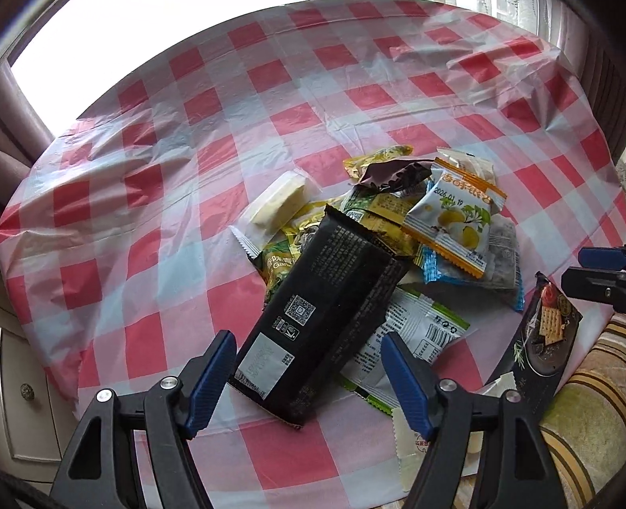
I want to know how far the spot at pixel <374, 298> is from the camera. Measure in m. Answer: ~0.133 m
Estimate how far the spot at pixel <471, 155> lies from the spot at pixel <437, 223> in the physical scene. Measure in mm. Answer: ~140 mm
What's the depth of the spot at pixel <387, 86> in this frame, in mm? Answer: ~290 mm
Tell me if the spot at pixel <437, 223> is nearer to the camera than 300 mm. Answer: yep
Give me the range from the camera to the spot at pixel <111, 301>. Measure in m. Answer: ~0.209 m
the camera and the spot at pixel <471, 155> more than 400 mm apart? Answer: nope
